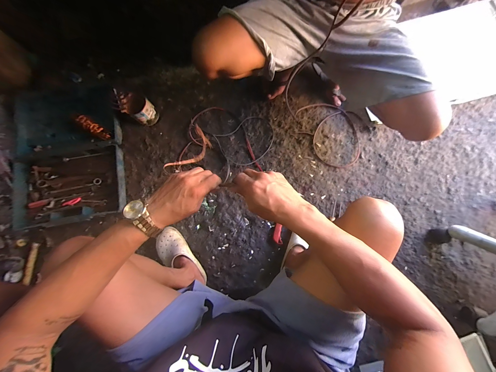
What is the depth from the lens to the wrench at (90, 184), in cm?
88.1
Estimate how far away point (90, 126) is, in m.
0.849
